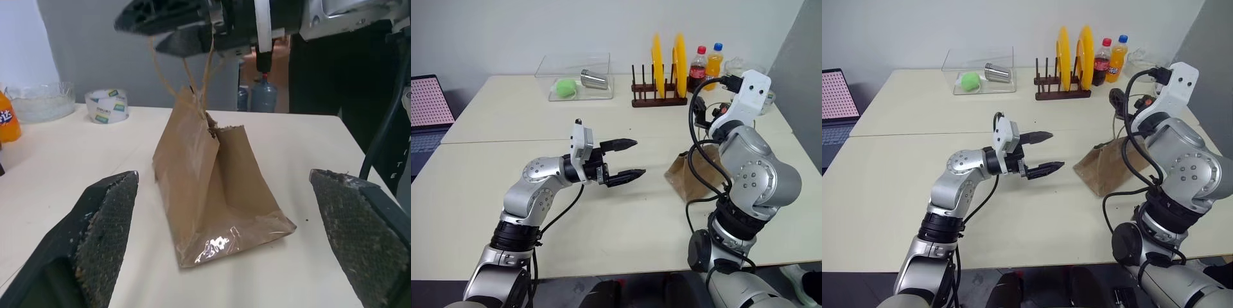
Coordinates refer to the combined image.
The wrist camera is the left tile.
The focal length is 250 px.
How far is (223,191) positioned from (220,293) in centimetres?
9.2

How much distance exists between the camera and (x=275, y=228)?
0.802 ft

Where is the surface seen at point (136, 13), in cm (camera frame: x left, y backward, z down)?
(4.5, -16.3, -9.4)

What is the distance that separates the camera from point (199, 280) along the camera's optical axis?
0.22 meters

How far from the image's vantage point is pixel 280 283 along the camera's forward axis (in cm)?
21.7

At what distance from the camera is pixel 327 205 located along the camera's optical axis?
3.51 inches

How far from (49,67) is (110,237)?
0.82 meters

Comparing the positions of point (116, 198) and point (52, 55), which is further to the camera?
point (52, 55)

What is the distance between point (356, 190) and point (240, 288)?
0.571 feet

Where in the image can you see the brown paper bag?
(212, 186)

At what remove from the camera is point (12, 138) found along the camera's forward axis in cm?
48.4

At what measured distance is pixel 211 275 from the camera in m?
0.22

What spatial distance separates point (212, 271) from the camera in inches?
8.95

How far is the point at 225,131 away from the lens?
22.9cm

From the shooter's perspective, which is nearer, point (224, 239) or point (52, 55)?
point (224, 239)

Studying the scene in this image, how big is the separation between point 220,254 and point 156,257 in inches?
2.47

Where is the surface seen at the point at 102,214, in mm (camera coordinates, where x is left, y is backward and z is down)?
(28, -69, 16)
